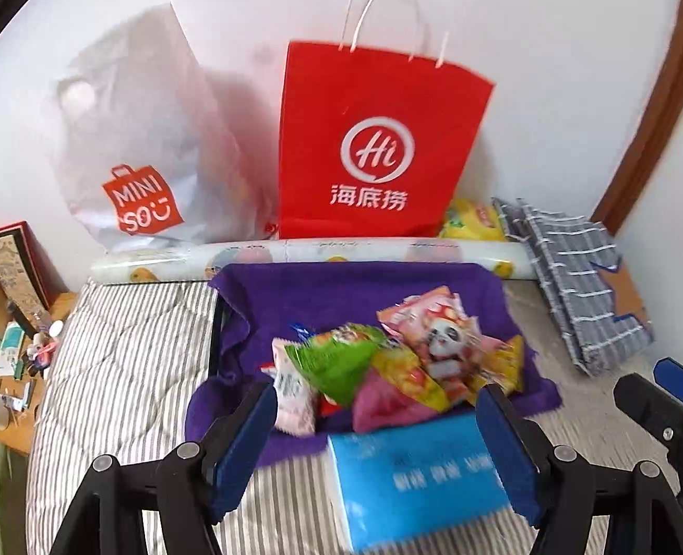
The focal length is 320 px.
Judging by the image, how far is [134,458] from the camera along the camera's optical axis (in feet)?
0.70

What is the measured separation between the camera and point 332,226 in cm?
42.4

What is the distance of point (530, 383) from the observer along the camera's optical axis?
284 millimetres

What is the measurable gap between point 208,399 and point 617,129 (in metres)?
0.79

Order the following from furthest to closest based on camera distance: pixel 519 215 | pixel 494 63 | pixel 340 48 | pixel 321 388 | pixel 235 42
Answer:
pixel 519 215 → pixel 494 63 → pixel 235 42 → pixel 340 48 → pixel 321 388

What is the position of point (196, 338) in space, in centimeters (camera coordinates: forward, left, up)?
(32.2, 16.0, -6.4)

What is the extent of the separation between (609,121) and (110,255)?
86.1cm

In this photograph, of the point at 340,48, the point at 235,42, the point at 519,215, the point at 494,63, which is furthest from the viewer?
the point at 519,215

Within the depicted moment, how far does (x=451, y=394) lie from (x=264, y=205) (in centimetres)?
34.7

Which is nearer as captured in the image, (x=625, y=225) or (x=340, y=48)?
(x=340, y=48)

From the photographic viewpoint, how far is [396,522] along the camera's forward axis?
16.2 cm

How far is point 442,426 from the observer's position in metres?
0.22

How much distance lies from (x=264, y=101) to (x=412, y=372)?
386 mm

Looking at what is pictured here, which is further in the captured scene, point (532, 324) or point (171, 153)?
point (532, 324)

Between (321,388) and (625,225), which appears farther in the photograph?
(625,225)

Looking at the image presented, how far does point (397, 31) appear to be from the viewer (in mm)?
328

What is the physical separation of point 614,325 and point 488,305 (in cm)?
24.2

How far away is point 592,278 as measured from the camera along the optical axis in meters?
0.43

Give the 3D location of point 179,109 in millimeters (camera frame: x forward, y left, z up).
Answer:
(256, 162, 166)

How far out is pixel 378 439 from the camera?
20.7 centimetres

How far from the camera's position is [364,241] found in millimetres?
392

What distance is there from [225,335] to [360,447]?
0.576ft

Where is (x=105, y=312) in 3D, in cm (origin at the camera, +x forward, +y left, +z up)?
(32.4, 30.1, -3.6)
